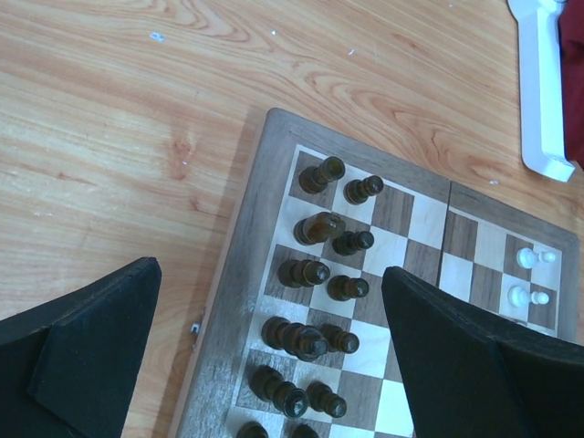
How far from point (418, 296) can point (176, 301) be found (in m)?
0.156

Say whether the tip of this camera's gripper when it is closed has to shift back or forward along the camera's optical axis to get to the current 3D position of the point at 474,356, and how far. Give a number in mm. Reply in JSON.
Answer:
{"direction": "back", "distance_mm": 67}

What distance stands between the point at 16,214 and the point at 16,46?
9.7 centimetres

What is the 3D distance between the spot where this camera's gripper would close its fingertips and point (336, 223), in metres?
0.067

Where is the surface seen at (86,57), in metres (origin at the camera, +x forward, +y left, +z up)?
(0.227, 0.123, 0.096)

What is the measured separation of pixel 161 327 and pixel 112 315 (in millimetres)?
123

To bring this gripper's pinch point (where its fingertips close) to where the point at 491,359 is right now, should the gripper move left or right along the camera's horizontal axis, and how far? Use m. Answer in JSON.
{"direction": "right", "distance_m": 0.047}

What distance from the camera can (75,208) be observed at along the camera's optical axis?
8.39 inches

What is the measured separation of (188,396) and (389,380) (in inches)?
4.83

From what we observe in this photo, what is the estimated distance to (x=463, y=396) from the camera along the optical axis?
0.086m

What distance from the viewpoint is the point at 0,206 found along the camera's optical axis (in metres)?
0.199

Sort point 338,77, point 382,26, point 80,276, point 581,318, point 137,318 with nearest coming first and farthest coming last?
point 137,318 < point 80,276 < point 338,77 < point 382,26 < point 581,318

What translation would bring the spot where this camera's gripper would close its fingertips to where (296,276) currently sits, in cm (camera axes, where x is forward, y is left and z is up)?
(6.2, -1.1, -1.0)

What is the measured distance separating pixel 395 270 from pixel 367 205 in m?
0.125

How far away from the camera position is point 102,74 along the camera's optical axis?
0.230m

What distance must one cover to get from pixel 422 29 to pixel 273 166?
205 mm

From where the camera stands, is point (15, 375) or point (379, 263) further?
point (379, 263)

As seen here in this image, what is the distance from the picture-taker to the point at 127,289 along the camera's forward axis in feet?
0.381

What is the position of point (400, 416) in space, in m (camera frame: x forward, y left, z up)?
(0.245, -0.067, -0.122)

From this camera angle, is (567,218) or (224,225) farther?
(567,218)

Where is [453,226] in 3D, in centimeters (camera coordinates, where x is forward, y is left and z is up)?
(28.5, -11.4, -0.6)

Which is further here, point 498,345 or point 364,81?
point 364,81

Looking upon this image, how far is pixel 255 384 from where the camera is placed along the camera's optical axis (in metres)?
0.211

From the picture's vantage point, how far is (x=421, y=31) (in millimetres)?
339

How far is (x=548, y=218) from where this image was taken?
367 millimetres

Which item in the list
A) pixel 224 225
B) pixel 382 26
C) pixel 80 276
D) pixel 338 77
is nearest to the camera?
pixel 80 276

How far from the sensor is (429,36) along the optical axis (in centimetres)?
34.2
